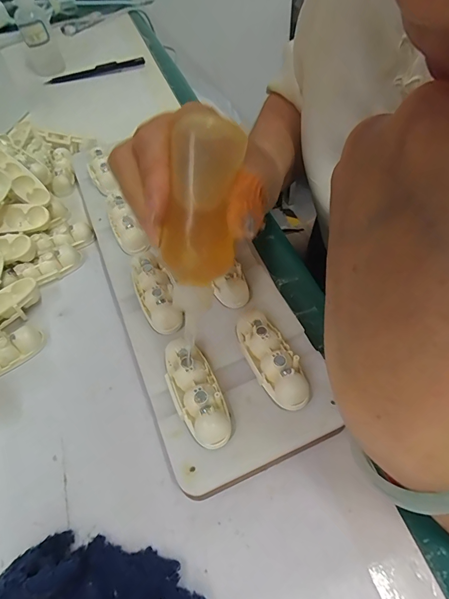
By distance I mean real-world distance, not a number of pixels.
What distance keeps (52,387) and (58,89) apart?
427 mm

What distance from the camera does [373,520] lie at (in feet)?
0.599

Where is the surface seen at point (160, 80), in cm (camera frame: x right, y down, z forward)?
(-8.8, -29.8, 51.2)

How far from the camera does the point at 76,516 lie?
19.2cm

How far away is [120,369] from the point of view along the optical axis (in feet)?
0.790

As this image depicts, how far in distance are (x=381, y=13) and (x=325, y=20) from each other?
36mm

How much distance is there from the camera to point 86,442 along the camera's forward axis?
215mm

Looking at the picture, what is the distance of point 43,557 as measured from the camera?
6.74 inches

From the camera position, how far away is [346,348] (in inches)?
4.12

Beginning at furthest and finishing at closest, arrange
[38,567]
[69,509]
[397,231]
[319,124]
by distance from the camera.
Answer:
1. [319,124]
2. [69,509]
3. [38,567]
4. [397,231]

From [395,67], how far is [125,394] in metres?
0.266

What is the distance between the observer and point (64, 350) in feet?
0.830

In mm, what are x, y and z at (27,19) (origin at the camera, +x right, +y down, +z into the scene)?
(-239, -340, 455)

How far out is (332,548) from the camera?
178 millimetres

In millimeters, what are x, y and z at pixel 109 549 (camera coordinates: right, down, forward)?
(-55, 120, 180)

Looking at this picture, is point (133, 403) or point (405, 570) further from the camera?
point (133, 403)

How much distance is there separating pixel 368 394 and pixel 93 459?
0.549 ft

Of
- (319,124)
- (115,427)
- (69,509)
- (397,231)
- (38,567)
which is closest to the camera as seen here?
(397,231)

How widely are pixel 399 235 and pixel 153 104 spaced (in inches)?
20.28

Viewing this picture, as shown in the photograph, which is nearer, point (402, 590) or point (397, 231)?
point (397, 231)

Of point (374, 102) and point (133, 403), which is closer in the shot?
point (133, 403)

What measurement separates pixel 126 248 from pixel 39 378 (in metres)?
0.105

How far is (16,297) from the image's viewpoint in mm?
258
